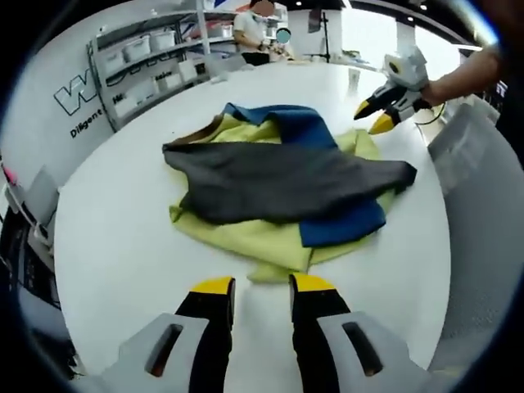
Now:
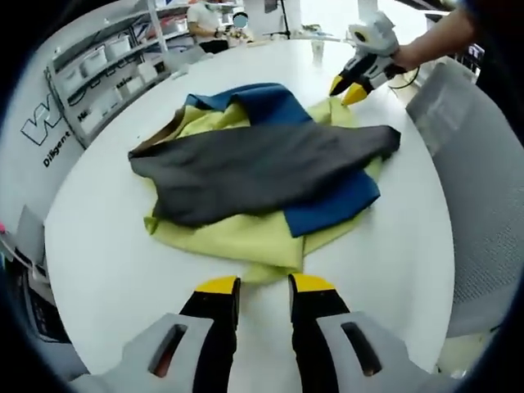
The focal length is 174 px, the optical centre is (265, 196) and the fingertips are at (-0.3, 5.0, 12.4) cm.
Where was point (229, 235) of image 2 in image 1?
[247, 235]
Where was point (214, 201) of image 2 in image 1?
[238, 204]
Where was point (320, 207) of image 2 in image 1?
[331, 225]
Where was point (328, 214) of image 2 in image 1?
[338, 233]
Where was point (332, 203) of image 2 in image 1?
[343, 224]
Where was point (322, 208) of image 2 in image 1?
[333, 226]
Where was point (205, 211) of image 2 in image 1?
[230, 212]
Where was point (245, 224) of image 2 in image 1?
[262, 229]
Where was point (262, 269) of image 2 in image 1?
[269, 268]
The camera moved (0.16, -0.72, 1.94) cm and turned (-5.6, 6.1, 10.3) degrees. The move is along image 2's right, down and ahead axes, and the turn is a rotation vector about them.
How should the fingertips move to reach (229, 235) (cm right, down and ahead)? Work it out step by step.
In image 1: (247, 235)
Lens distortion: small
Corrected for the turn = (247, 235) rotated by (5.6, -6.1, -10.3) degrees = (234, 222)
Shift in y = 222 - 235 = -13 px
Pixels from centre = 222 - 196 = 26 px
Depth = (focal length * move down - pixels from centre * move ahead) / shift = (174 * (-0.72) - 26 * 1.94) / (-13) = (-125.28 - 50.44) / (-13) = -175.72 / (-13) = 13.5 cm
Right of the camera = (x - centre x) * depth / focal length = (229 - 265) * 13.5 / 174 = -2.8 cm
Down from the camera = (y - centre y) * depth / focal length = (235 - 196) * 13.5 / 174 = 3.0 cm
From the fingertips = (right, down, depth) - fingertips = (-2.8, 3.0, 13.5) - (-0.3, 5.0, 12.4) = (-2.5, -2.0, 1.1) cm
Between the fingers? no
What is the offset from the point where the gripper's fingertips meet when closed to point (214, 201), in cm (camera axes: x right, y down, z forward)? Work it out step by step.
In image 1: (238, 204)
Lens distortion: small
Corrected for the turn = (238, 204) rotated by (5.6, -6.1, -10.3) degrees = (219, 194)
Shift in y = 194 - 201 = -7 px, too small to triangulate
Depth: about 15.5 cm
Right of the camera: about -4.7 cm
Down from the camera: about 0.5 cm
From the fingertips = (right, down, depth) - fingertips = (-4.7, 0.5, 15.5) - (-0.3, 5.0, 12.4) = (-4.4, -4.5, 3.1) cm
Between the fingers? no
